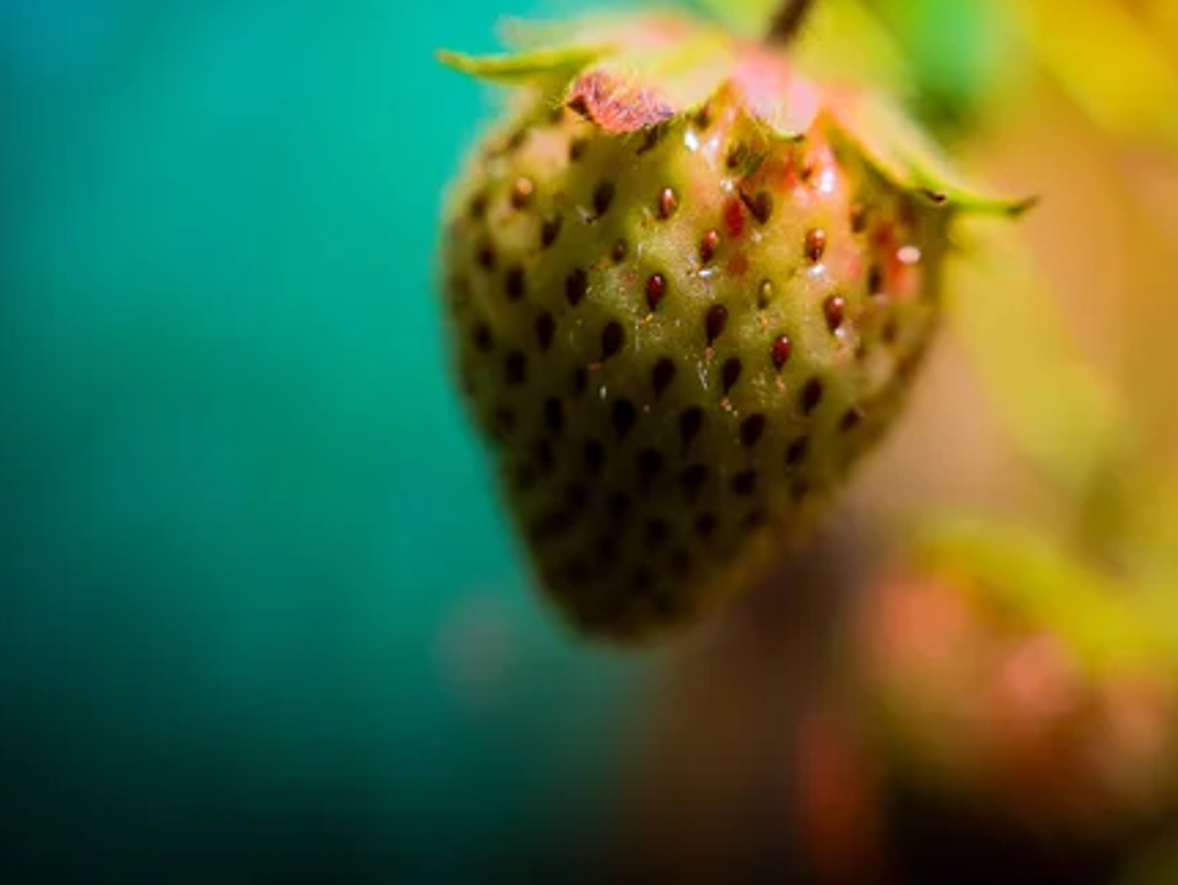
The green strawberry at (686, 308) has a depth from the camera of 0.091 m.
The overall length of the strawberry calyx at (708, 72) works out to 0.025 m.
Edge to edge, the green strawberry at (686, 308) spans 0.020 m.
